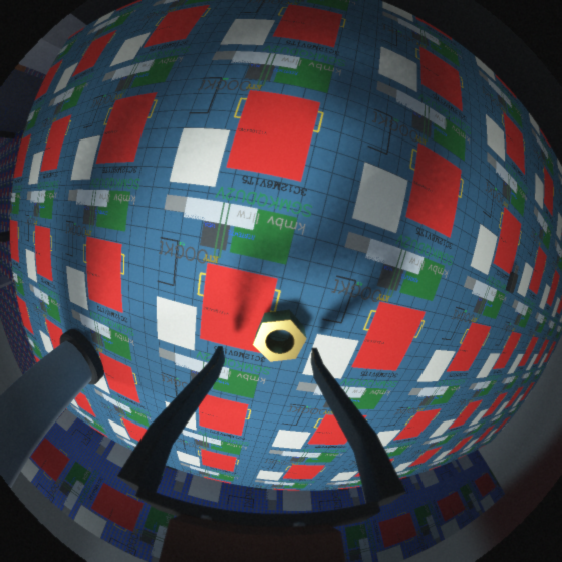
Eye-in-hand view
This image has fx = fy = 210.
How far off is the plug at x=512, y=279 from whoever took this picture, in inches? A rough figure will do.
Answer:
7 inches
For this image, determine the depth of the spot at x=456, y=130. Report lengths in inches. A rough figure will do.
Answer:
5 inches
How far away from the viewer does the nut at x=284, y=346 sit, in inches? A rough figure will do.
Answer:
7 inches
Of the spot at x=501, y=359 and the spot at x=333, y=285, which sits deeper in the scene?
Answer:
The spot at x=501, y=359
